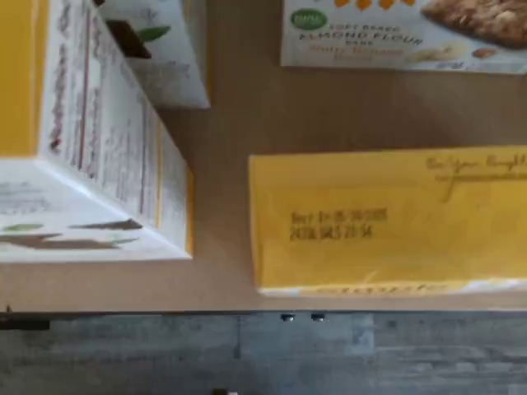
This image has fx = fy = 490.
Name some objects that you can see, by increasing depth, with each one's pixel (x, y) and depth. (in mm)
1. white and yellow box: [90, 171]; 129 mm
2. yellow box: [417, 222]; 159 mm
3. white and yellow box: [165, 42]; 232 mm
4. white and yellow box: [461, 35]; 279 mm

